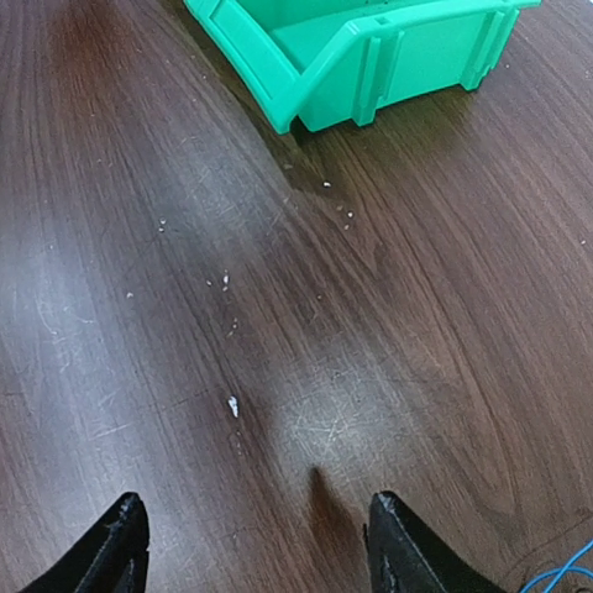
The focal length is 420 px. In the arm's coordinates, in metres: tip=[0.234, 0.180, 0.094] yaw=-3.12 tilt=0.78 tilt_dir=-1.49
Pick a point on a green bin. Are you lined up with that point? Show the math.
Green bin: at (325, 62)
Going straight down, the gripper lands at: (269, 486)
Error right in the image ~ 0.035 m
Error up in the image ~ 0.176 m
Image right, in the arm's axes = (cos(yaw), sin(yaw)) = (cos(-3.12), sin(-3.12)) = (-1.000, -0.022)
Image up, in the arm's axes = (-sin(yaw), cos(yaw)) = (0.022, -1.000)
Move = error right * image right + error up * image up = 0.035 * (-1.000, -0.022) + 0.176 * (0.022, -1.000) = (-0.031, -0.177) m
New position = tip + move = (0.234, 0.180) + (-0.031, -0.177) = (0.203, 0.003) m
Length of the move = sqrt((-0.031)**2 + (-0.177)**2) = 0.180 m
Lined up (within 0.02 m)? 0.180 >= 0.02, so no
